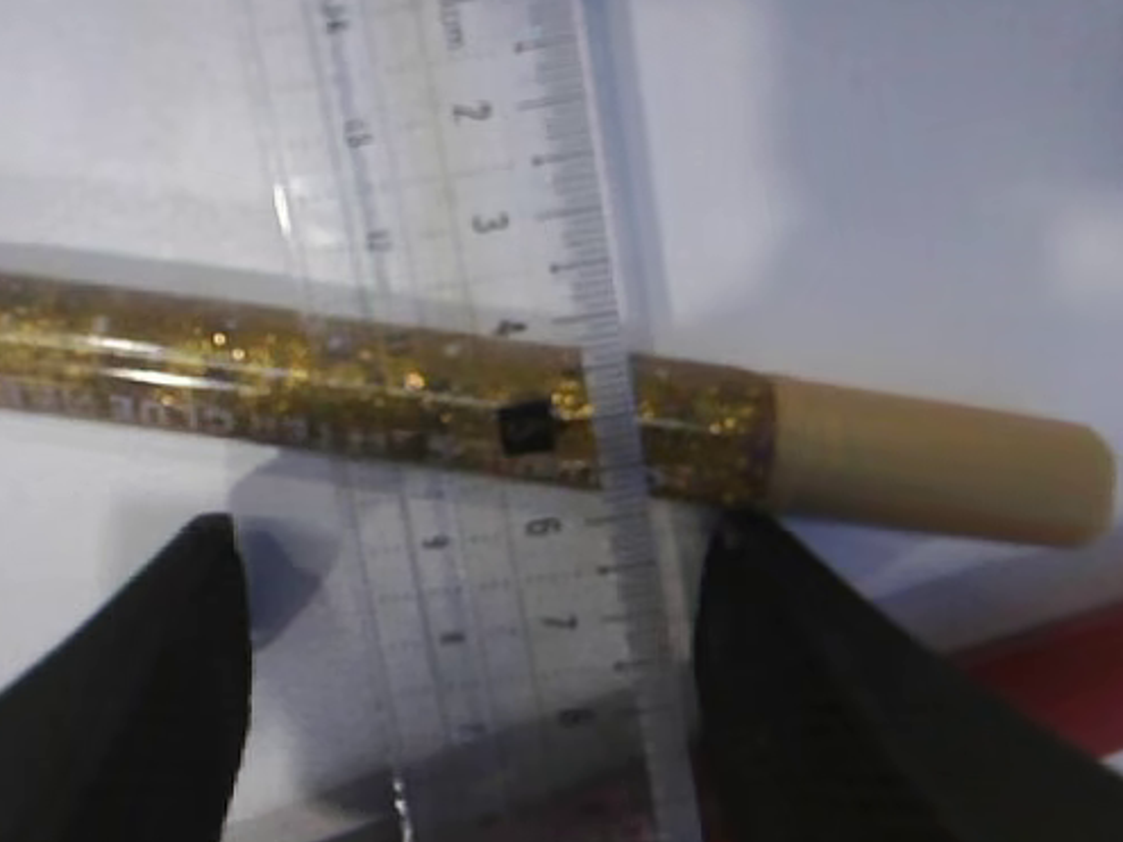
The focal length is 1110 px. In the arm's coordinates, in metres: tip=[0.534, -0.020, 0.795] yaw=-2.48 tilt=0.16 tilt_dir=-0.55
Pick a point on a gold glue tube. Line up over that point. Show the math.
Gold glue tube: at (355, 389)
Where the gripper would land: (468, 540)
Offset right in the picture ≈ -0.011 m
Offset up in the picture ≈ 0.020 m
Picture right, in the arm's axes = (cos(yaw), sin(yaw)) = (cos(-2.48), sin(-2.48)) = (-0.789, -0.614)
Picture up, in the arm's axes = (-sin(yaw), cos(yaw)) = (0.614, -0.789)
Move = offset right × picture right + offset up × picture up = -0.011 × (-0.789, -0.614) + 0.020 × (0.614, -0.789) = (0.021, -0.009) m
Goal = tip + move = (0.534, -0.020) + (0.021, -0.009) = (0.555, -0.029) m
Length of the move = √(0.021² + (-0.009)²) = 0.023 m
Lined up already (within 0.02 m)? 0.023 ≥ 0.02, so no
